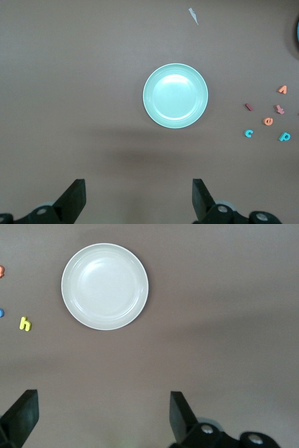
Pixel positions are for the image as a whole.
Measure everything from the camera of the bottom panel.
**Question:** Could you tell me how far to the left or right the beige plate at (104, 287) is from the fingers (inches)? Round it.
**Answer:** 1 inch left, approximately.

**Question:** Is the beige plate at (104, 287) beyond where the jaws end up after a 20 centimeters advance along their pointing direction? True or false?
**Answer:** True

